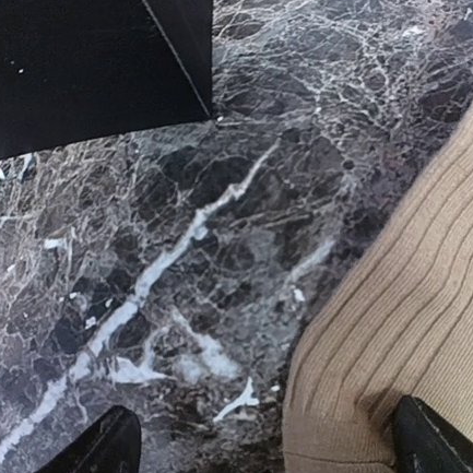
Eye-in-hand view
Claim one: the tan ribbed sock at (x=453, y=315) sits left of the bare marble. Claim two: the tan ribbed sock at (x=453, y=315) sits right of the bare marble. Which claim is true, the first claim or the second claim? -> The second claim
With only rightward moves allowed in the camera's view, which of the tan ribbed sock at (x=453, y=315) or the bare marble should be moved to close the gap between them? -> The bare marble
